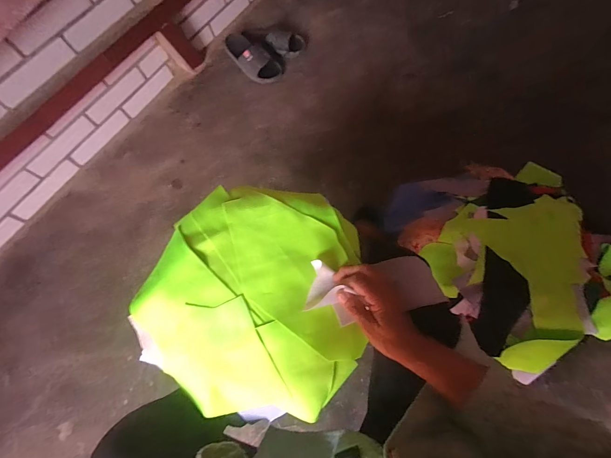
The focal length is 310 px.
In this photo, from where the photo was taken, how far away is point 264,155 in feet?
3.40

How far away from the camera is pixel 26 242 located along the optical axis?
3.110 feet

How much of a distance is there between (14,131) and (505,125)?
165.1cm

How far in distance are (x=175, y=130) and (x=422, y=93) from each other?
851 mm

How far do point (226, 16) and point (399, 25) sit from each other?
73.2 cm

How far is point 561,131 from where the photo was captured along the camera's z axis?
4.281 ft

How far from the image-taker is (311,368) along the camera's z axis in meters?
0.41

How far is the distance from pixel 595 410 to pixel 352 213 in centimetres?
76.4

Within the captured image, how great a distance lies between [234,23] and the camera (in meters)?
1.28

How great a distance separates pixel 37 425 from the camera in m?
0.76

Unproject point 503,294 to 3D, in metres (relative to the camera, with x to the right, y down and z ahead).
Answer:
(0.469, 0.156, 0.728)

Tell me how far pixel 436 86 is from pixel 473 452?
3.419 ft

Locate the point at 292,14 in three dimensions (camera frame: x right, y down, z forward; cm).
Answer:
(-5.9, -99.1, 141.7)

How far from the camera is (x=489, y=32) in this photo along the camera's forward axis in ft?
3.97

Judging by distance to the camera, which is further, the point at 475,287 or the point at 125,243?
the point at 125,243

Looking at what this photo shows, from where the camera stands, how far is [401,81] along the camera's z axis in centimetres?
108.4

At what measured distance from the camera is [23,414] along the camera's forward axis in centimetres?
77.2

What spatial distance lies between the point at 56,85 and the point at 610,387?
1.67 m

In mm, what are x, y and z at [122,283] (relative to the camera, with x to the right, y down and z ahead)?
(-537, 160, 904)

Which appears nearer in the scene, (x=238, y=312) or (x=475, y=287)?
(x=238, y=312)

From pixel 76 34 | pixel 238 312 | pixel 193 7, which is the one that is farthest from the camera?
pixel 193 7

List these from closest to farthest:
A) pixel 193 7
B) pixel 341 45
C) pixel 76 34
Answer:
pixel 76 34 → pixel 193 7 → pixel 341 45

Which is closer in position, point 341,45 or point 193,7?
point 193,7
